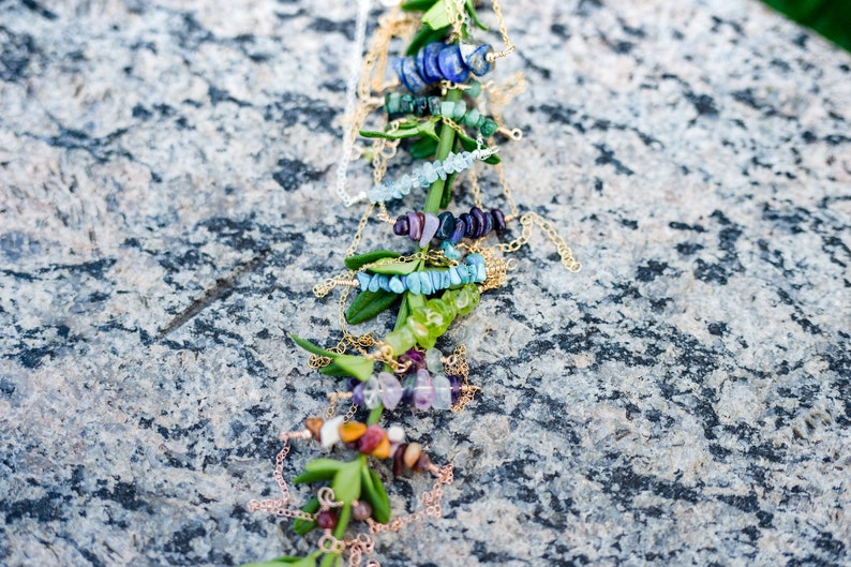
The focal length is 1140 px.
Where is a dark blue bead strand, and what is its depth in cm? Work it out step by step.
Position in the image: (452, 225)
Opposite edges: (393, 229), (504, 222)
Size in the image = √((504 − 393)² + (229 − 222)²) = 111 px
Physical size ≈ 3.2 cm
Depth = focal length × physical size / size in the image = 1140 × 3.2 / 111 = 32.9 cm
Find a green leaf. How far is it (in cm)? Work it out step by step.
Position in the image: (394, 267)
Opposite edges: (367, 269), (419, 265)
Size in the image = √((419 − 367)² + (269 − 265)²) = 52 px
Physical size ≈ 1.5 cm
Depth = focal length × physical size / size in the image = 1140 × 1.5 / 52 = 32.9 cm
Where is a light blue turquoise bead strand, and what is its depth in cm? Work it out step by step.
Position in the image: (427, 279)
Opposite edges: (358, 286), (487, 271)
Size in the image = √((487 − 358)² + (286 − 271)²) = 130 px
Physical size ≈ 3.6 cm
Depth = focal length × physical size / size in the image = 1140 × 3.6 / 130 = 31.6 cm
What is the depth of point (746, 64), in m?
0.384
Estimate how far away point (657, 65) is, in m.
0.382
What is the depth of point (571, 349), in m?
0.323
